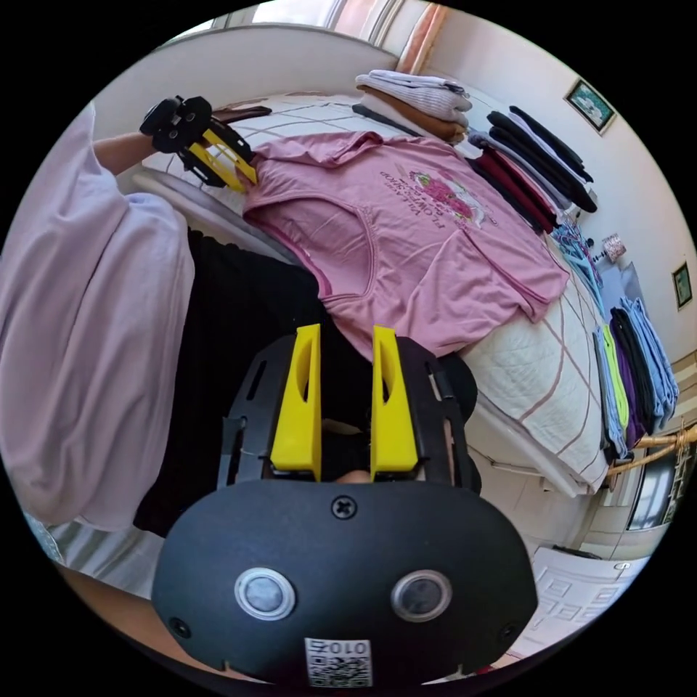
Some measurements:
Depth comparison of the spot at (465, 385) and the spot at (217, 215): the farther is the spot at (217, 215).
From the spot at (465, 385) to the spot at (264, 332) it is 238 mm.
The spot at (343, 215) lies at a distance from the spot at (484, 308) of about 222 mm.
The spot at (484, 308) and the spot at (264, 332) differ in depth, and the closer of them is the spot at (264, 332).
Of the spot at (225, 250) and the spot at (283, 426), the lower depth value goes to the spot at (283, 426).
